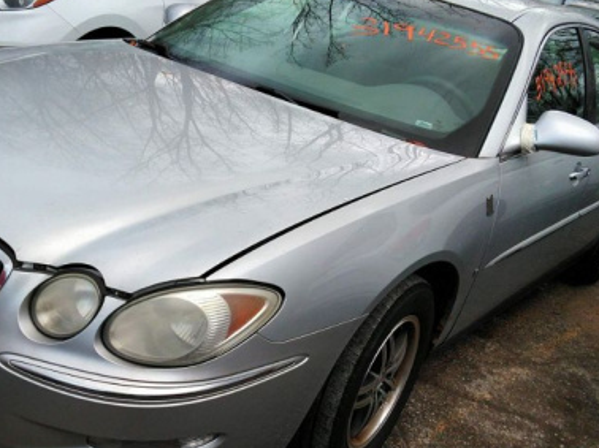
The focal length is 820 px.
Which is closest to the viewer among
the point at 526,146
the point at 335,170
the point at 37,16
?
the point at 335,170

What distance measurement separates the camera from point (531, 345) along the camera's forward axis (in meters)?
4.10

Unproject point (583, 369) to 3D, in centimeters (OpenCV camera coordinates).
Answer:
(134, 69, 398)

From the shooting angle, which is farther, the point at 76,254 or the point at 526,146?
the point at 526,146

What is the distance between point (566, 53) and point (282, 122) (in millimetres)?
1604

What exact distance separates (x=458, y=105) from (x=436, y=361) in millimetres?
1173

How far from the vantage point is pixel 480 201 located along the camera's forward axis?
9.54ft

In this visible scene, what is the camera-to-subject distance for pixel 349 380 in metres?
2.38

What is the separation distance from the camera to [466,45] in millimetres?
3389

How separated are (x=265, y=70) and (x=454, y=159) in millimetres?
860

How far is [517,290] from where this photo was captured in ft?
12.0

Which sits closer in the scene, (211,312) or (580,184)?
(211,312)

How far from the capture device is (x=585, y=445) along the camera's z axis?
330 centimetres

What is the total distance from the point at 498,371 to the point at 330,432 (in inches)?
61.8

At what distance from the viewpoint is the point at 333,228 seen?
7.49 feet

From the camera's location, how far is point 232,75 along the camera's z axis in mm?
3258

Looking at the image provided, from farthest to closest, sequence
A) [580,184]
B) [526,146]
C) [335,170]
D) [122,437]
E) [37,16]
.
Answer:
[37,16], [580,184], [526,146], [335,170], [122,437]

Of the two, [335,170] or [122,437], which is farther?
[335,170]

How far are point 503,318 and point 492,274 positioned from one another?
3.98 ft

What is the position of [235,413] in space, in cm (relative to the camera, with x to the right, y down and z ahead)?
(-16, 49, 208)

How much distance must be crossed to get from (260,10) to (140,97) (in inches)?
39.9

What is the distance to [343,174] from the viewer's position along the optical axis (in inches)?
101

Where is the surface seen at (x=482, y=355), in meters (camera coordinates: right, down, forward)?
(0.85, 0.61, 3.87)
